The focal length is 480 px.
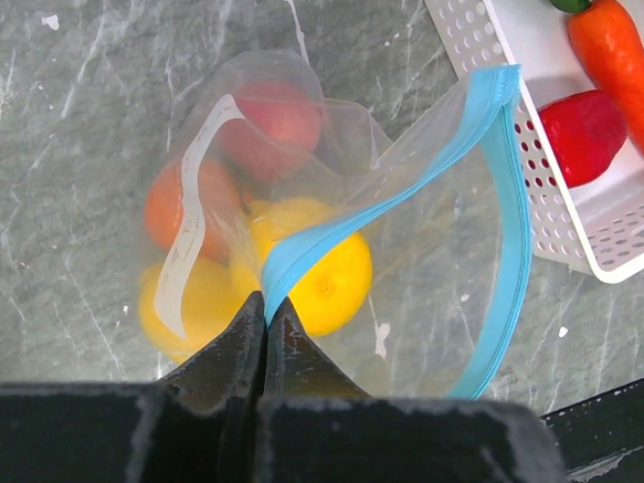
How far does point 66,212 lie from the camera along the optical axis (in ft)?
1.149

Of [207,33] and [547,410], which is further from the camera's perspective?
[547,410]

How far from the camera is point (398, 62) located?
1.311ft

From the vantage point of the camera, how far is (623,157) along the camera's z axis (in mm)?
449

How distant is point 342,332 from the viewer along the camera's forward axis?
1.333 feet

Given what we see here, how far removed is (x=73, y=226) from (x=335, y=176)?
8.15 inches

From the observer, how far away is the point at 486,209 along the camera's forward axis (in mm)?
428

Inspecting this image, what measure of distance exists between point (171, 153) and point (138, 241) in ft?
0.241

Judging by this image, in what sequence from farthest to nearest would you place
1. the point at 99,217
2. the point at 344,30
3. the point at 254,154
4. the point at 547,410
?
the point at 547,410
the point at 344,30
the point at 99,217
the point at 254,154

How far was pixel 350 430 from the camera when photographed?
3.3 centimetres

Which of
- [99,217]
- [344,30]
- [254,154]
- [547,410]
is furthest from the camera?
[547,410]

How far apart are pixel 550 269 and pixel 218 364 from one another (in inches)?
16.71

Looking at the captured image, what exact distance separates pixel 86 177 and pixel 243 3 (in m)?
0.181

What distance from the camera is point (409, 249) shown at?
41.4 cm

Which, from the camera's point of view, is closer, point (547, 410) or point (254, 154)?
point (254, 154)

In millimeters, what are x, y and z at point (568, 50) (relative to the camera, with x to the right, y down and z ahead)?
(215, -167, 429)

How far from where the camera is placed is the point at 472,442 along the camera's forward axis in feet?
0.107

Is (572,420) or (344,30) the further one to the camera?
(572,420)

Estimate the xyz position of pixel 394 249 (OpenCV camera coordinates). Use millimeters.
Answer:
(61, 7, 411)

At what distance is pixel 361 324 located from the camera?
410mm

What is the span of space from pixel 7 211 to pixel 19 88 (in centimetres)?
9.1

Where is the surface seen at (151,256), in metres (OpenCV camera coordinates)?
(-0.134, 0.012, 0.367)

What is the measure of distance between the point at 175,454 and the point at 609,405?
53.6 centimetres
